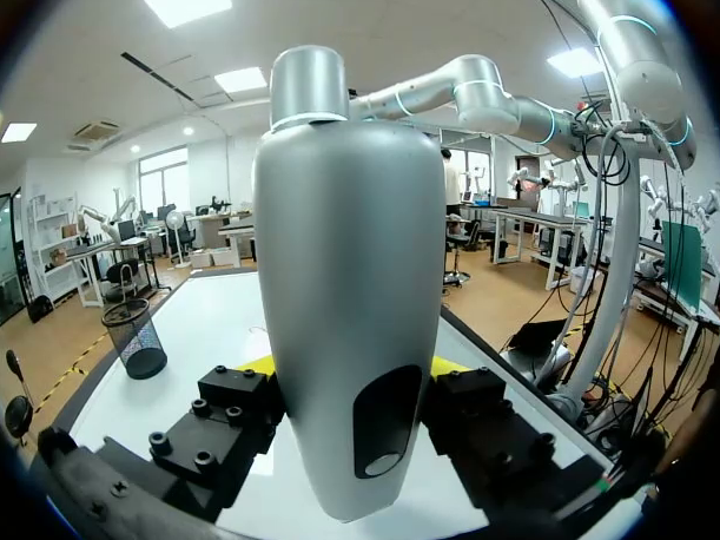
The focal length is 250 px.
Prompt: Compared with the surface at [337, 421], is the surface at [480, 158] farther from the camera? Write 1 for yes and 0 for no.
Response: 1

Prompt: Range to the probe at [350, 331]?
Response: 0.2 feet.

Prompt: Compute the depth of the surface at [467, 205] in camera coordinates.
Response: 12.0 feet.

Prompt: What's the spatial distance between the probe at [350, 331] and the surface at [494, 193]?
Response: 16.3 feet.

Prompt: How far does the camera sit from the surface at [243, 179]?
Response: 15.1 feet.

